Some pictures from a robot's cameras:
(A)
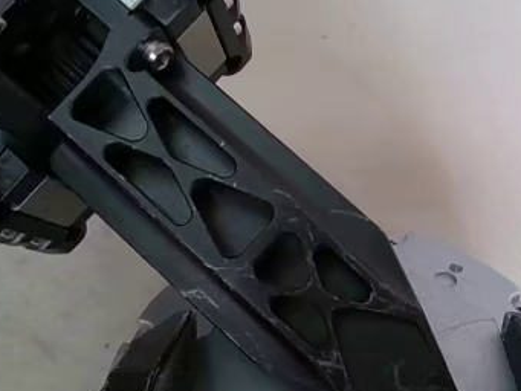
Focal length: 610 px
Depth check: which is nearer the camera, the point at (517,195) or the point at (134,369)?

the point at (134,369)

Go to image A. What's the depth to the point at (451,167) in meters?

0.203 m

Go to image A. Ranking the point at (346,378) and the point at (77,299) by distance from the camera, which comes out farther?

the point at (77,299)

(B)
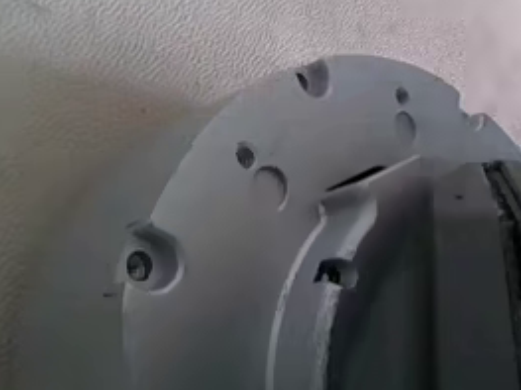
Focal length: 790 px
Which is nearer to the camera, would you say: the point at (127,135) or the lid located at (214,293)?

the lid located at (214,293)

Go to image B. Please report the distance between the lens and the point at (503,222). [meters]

0.079 m

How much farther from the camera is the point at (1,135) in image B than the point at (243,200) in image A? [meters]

0.025 m

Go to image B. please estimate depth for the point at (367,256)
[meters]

0.095 m

